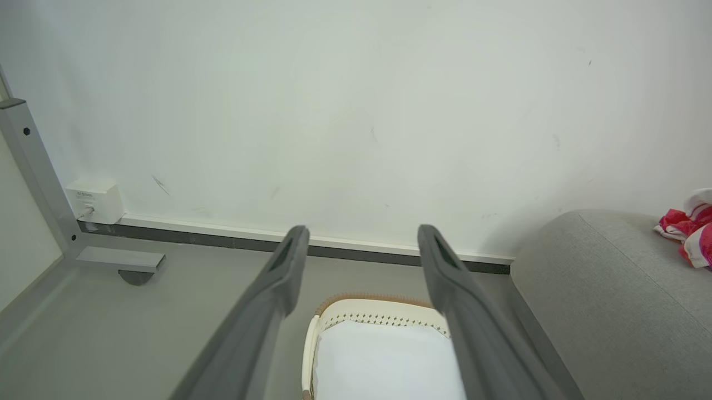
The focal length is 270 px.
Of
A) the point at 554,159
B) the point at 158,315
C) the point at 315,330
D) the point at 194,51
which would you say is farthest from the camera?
the point at 554,159

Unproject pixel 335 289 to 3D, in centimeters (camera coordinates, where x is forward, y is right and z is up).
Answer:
(70.4, -5.3, -20.2)

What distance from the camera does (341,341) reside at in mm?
510

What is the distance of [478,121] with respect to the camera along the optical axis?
598mm

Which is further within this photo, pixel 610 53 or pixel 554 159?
pixel 554 159

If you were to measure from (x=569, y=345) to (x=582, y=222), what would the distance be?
0.254 m

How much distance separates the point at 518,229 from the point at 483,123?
361 millimetres

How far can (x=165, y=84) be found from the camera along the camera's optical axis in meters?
0.519

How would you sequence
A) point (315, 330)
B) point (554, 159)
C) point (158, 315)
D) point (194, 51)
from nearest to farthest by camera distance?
point (315, 330)
point (194, 51)
point (158, 315)
point (554, 159)

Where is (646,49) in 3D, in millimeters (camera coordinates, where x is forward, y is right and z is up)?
(522, 602, 339)

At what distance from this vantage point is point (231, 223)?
71.3cm

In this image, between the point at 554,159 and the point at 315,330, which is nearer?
the point at 315,330

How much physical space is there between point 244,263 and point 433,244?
71.3 centimetres

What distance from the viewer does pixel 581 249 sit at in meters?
0.531

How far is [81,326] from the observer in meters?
0.506

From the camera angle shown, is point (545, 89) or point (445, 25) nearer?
point (445, 25)

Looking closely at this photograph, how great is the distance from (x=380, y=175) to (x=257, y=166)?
0.291 m

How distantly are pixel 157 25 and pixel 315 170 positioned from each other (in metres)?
0.391

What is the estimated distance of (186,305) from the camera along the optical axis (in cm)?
59.0

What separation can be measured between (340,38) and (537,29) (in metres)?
0.378

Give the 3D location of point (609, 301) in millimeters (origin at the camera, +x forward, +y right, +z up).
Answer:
(457, 445, -158)

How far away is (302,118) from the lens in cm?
57.2

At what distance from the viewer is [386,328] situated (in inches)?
21.65
